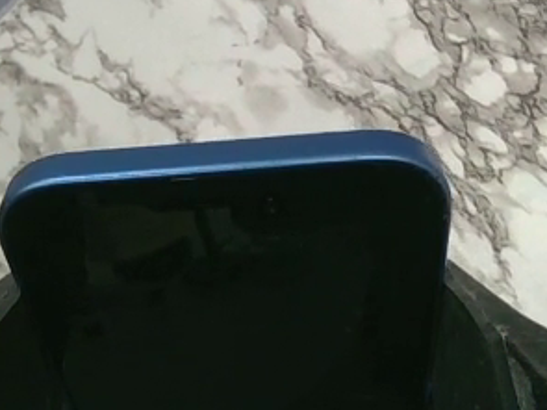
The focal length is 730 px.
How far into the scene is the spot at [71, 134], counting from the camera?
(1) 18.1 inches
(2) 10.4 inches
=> 1
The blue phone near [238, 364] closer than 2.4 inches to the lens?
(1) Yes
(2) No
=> 2
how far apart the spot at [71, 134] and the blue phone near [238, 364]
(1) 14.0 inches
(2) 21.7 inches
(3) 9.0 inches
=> 1
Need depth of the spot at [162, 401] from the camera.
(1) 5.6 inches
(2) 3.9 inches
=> 1
